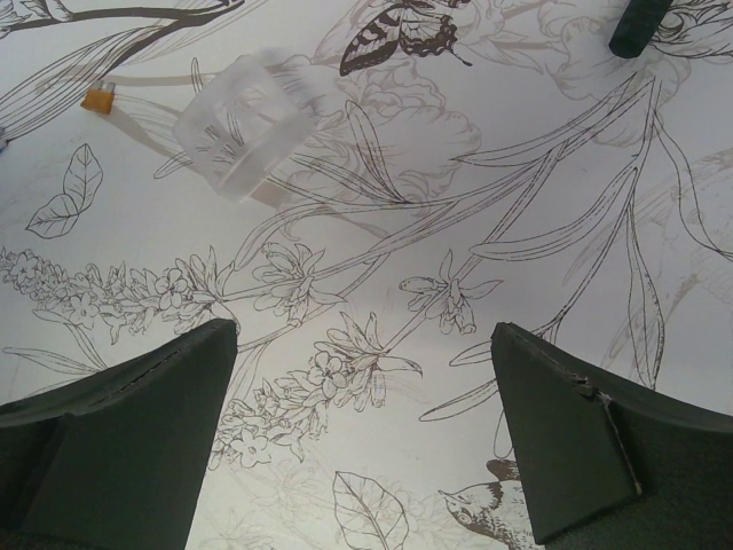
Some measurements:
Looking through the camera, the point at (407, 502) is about 8 inches away.
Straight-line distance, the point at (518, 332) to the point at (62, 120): 12 inches.
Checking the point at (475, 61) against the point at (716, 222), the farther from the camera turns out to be the point at (475, 61).
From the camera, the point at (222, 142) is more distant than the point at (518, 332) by 5 inches.
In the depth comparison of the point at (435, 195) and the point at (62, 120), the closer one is the point at (435, 195).
